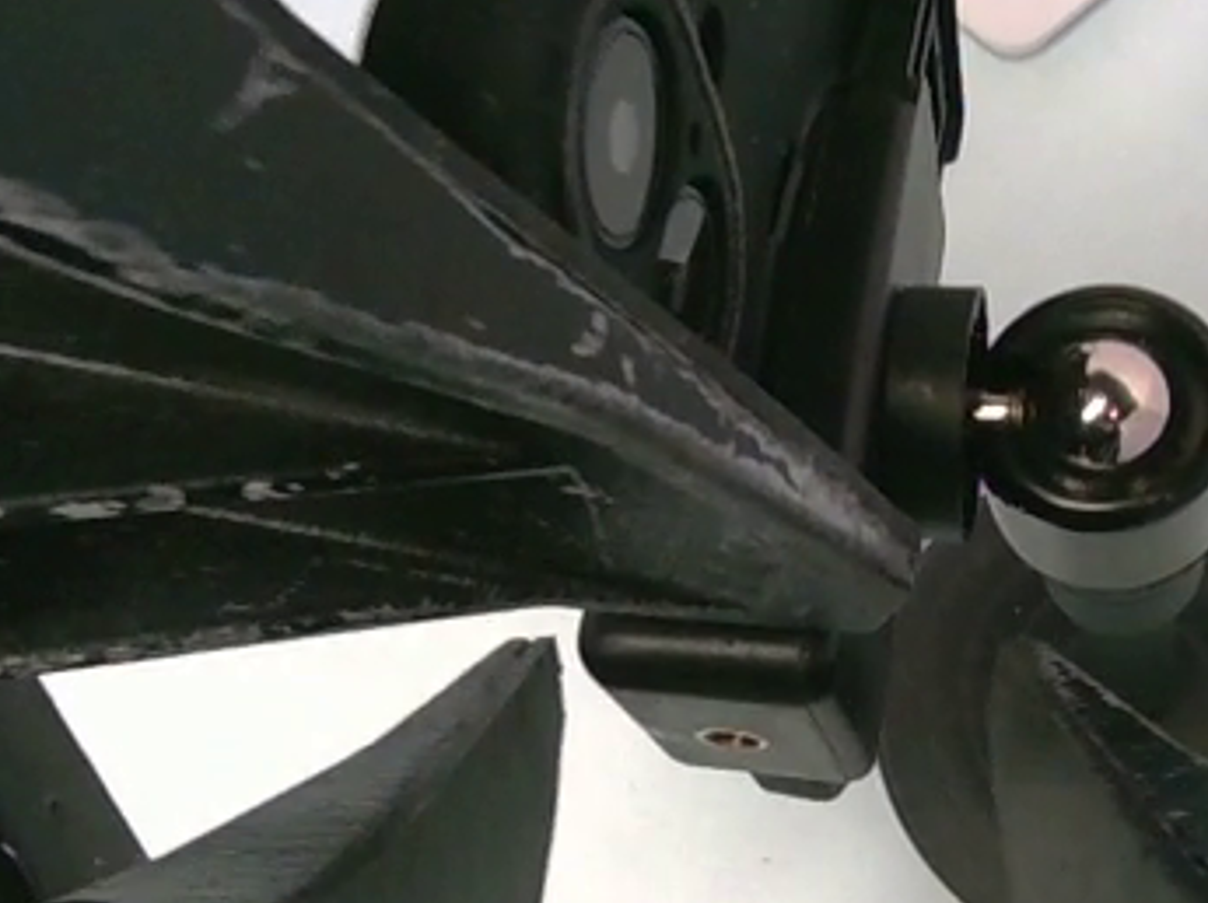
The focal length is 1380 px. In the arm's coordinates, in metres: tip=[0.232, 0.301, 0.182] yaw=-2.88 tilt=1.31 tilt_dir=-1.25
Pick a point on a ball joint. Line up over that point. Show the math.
Ball joint: at (1108, 411)
Going straight down, the gripper lands at: (771, 673)
Gap right in the image ≈ 0.037 m
Gap up in the image ≈ 0.020 m
Image right, in the arm's axes = (cos(yaw), sin(yaw)) = (cos(-2.88), sin(-2.88)) = (-0.966, -0.259)
Image up, in the arm's axes = (-sin(yaw), cos(yaw)) = (0.259, -0.966)
Move = gap right · image right + gap up · image up = 0.037 · (-0.966, -0.259) + 0.020 · (0.259, -0.966) = (-0.031, -0.029) m
New position = tip + move = (0.232, 0.301) + (-0.031, -0.029) = (0.201, 0.272) m
Length of the move = √((-0.031)² + (-0.029)²) = 0.042 m
Lined up before moving (within 0.02 m)? 0.042 ≥ 0.02, so no
